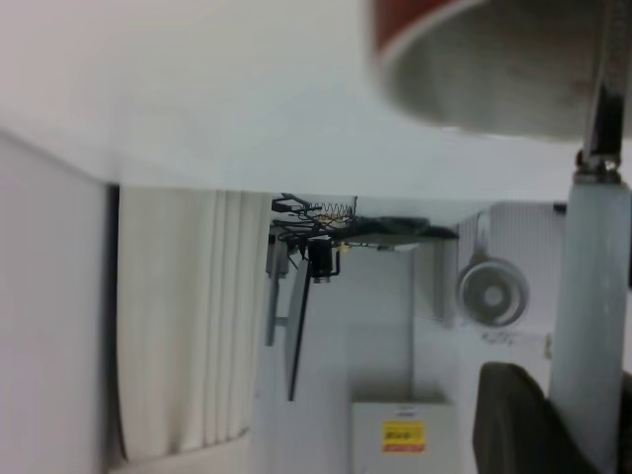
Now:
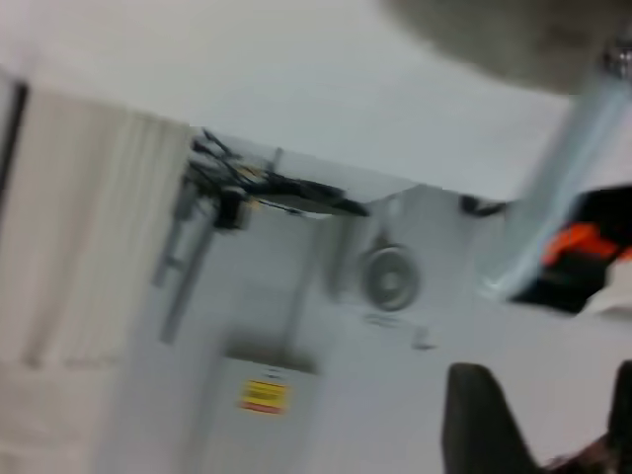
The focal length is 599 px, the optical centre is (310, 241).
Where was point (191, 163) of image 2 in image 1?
[275, 222]
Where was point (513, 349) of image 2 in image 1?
out of view
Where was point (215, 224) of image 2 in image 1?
[309, 275]
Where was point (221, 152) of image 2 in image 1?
[300, 206]
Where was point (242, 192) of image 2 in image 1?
[328, 239]
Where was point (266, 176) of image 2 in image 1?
[347, 220]
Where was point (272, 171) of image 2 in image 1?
[352, 214]
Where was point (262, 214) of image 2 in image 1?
[352, 256]
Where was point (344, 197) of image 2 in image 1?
[427, 224]
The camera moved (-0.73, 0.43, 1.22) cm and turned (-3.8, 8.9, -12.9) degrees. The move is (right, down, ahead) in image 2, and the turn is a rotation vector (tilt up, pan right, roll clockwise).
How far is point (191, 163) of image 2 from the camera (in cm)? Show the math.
In image 1: (275, 222)
Lens distortion: small
With the camera's turn undone = (275, 222) rotated by (3.8, -8.9, 12.9) degrees = (190, 163)
Disparity in x = 190 - 191 = -1 px, too small to triangulate
Estimated depth ≈ 150.5 cm
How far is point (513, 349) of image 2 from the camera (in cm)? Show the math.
In image 1: out of view, so can't triangulate
Estimated depth ≈ 271.8 cm
